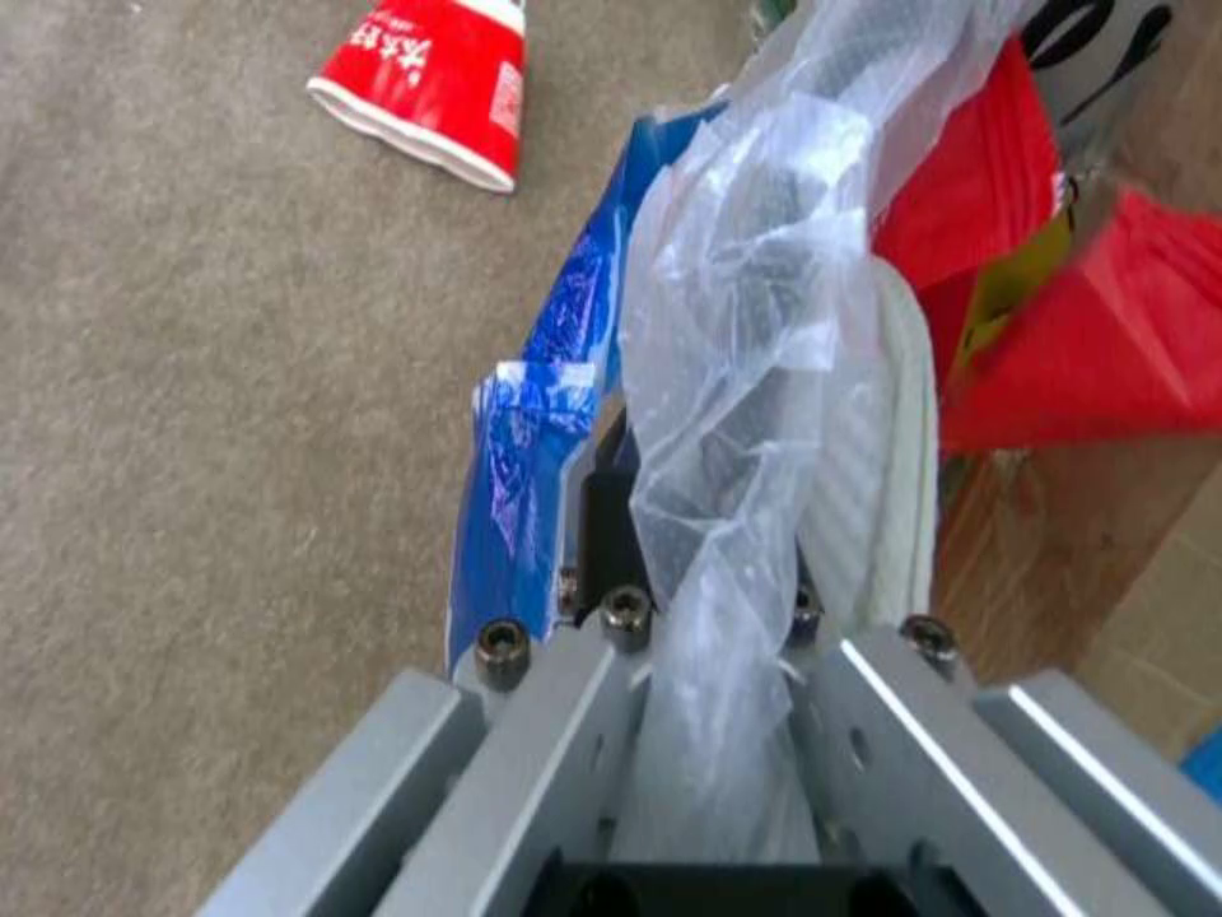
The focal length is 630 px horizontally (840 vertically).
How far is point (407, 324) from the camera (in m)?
0.42
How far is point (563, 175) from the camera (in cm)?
48.8
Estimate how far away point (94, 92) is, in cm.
43.5
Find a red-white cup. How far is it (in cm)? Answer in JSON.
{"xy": [434, 77], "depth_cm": 44.9}
